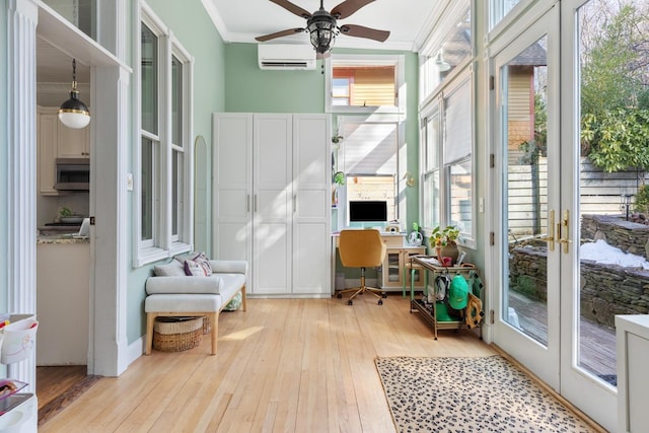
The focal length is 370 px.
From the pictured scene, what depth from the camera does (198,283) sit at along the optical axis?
2.94 meters

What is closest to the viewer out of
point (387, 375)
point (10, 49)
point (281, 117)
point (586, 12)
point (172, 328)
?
point (10, 49)

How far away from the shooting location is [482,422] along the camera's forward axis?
77.1 inches

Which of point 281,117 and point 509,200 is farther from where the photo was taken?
point 281,117

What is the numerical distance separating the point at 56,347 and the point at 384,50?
5.26 metres

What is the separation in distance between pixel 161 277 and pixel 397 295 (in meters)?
3.14

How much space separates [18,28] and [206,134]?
2848mm

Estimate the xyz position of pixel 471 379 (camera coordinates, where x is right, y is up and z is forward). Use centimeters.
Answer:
(98, -109, 247)

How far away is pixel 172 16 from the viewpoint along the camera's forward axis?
11.4 ft

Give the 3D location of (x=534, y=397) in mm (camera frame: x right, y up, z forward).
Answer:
(1272, -1091, 2244)

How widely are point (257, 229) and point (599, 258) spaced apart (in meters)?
3.65

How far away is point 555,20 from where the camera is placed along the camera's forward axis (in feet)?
7.46

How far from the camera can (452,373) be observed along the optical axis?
101 inches

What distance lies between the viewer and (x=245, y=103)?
5391mm

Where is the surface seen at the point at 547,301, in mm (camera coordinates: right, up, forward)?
(1440, -551, 2402)

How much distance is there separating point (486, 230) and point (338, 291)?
2447 mm

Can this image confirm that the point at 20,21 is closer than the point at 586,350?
Yes

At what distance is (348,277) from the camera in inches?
211

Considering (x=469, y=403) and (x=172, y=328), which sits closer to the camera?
(x=469, y=403)

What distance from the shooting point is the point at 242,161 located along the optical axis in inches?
189

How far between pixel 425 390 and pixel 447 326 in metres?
1.13

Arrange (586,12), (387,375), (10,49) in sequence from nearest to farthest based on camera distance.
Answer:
(10,49), (586,12), (387,375)

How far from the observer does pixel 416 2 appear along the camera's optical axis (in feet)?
14.7
